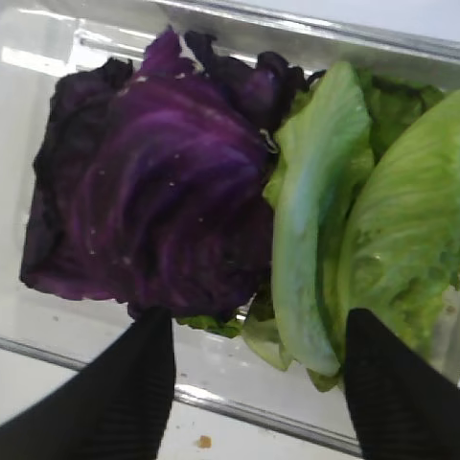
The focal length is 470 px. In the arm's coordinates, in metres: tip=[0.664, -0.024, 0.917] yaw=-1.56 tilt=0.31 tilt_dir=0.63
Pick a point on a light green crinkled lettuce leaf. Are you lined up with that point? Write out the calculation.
Light green crinkled lettuce leaf: pixel (423, 205)
Where the gripper would land: (280, 297)
Offset right in the picture ~ 0.045 m
Offset up in the picture ~ 0.033 m
Picture right, in the arm's axes = (cos(yaw), sin(yaw)) = (cos(-1.56), sin(-1.56)) = (0.011, -1.000)
Picture up, in the arm's axes = (-sin(yaw), cos(yaw)) = (1.000, 0.011)
Move = offset right * picture right + offset up * picture up = 0.045 * (0.011, -1.000) + 0.033 * (1.000, 0.011) = (0.033, -0.045) m
New position = tip + move = (0.664, -0.024) + (0.033, -0.045) = (0.697, -0.069) m
Length of the move = sqrt(0.033**2 + (-0.045)**2) = 0.056 m
Lined up (within 0.02 m)? 0.056 >= 0.02, so no
